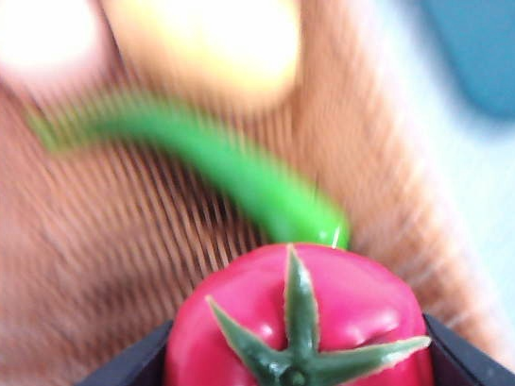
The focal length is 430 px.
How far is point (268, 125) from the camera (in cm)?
24.0
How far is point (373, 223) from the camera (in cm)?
19.2
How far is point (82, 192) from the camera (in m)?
0.225
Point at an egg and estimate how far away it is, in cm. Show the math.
Position in the image: (229, 49)
Edge pixels: (123, 55), (299, 55)
Size in pixels = 299 - 123 = 176 px
Actual size ≈ 8.7 cm
Distance from the camera = focal length * actual size / size in pixels = 430 * 8.7 / 176 = 21.3 cm
